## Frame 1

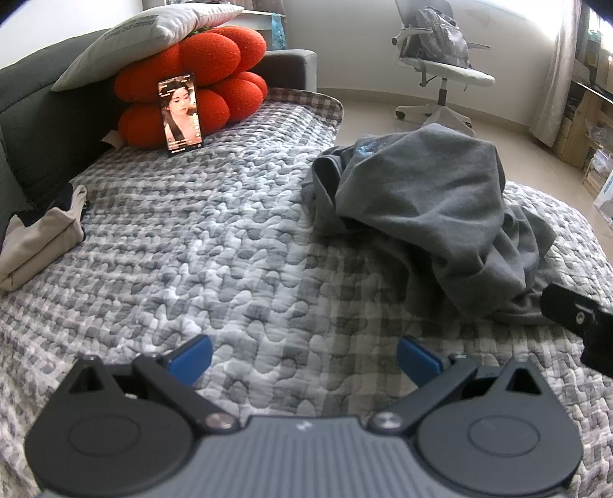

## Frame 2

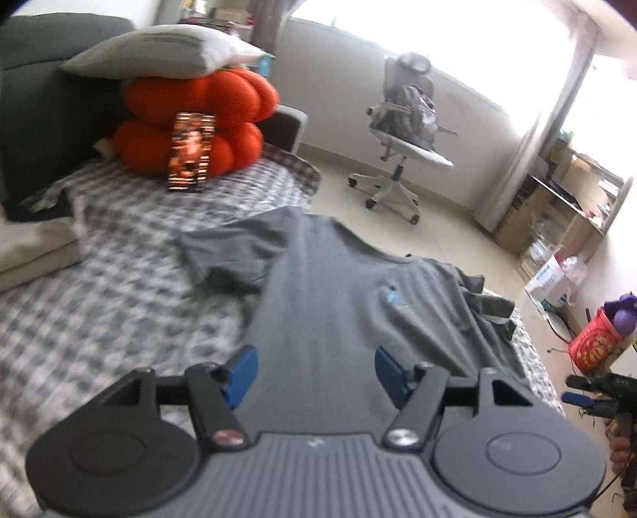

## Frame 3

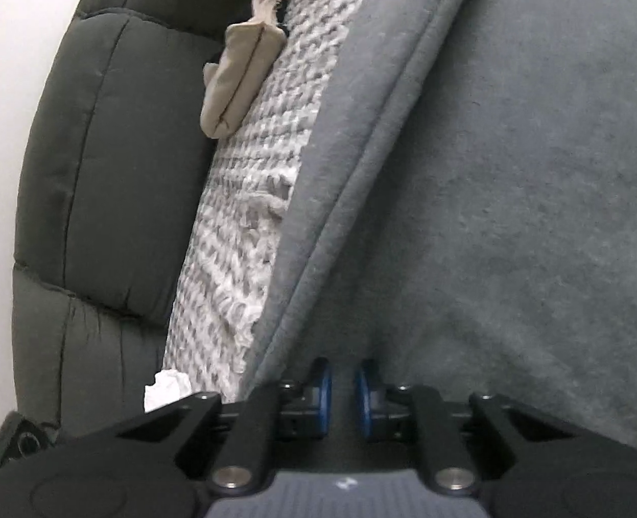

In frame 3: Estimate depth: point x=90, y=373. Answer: 0.732 m or so.
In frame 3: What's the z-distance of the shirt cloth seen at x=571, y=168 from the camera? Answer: 0.090 m.
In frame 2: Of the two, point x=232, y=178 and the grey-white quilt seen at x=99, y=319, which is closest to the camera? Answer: The grey-white quilt seen at x=99, y=319 is nearer the lens.
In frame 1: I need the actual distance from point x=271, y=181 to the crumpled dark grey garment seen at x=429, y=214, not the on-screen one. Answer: About 0.244 m, straight-line.
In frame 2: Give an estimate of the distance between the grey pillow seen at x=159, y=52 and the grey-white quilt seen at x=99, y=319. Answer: Around 0.508 m, point to point.
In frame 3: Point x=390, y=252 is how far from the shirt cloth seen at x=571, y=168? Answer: 0.076 m or so.
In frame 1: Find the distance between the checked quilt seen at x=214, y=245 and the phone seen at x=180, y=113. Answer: They're about 0.363 m apart.
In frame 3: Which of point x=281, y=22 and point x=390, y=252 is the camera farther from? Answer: That's point x=281, y=22.
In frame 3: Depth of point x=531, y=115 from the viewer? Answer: About 0.102 m from the camera.
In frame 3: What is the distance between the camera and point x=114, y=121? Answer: Estimated at 0.626 m.
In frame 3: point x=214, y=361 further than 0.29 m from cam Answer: Yes.
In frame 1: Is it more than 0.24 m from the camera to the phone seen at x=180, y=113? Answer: Yes.
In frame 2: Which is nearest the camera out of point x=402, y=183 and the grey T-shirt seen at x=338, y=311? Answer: The grey T-shirt seen at x=338, y=311 is closer.
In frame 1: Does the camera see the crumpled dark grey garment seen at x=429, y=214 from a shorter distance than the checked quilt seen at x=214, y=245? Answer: Yes.
